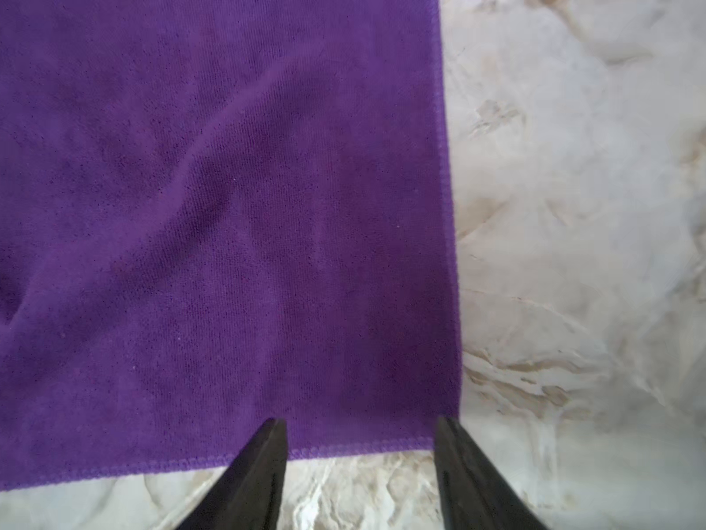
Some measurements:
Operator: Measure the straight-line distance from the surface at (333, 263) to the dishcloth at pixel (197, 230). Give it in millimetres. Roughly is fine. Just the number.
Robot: 70
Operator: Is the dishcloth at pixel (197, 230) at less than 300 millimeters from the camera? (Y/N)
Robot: Y.
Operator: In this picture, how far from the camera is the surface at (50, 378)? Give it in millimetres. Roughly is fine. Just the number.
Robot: 147
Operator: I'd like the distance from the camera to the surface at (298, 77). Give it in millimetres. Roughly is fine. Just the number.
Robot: 158
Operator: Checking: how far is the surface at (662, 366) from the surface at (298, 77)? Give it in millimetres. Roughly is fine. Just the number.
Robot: 256
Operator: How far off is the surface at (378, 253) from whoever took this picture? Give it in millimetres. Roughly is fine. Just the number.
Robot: 160
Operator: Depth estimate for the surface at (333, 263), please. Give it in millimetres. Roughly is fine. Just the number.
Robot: 157
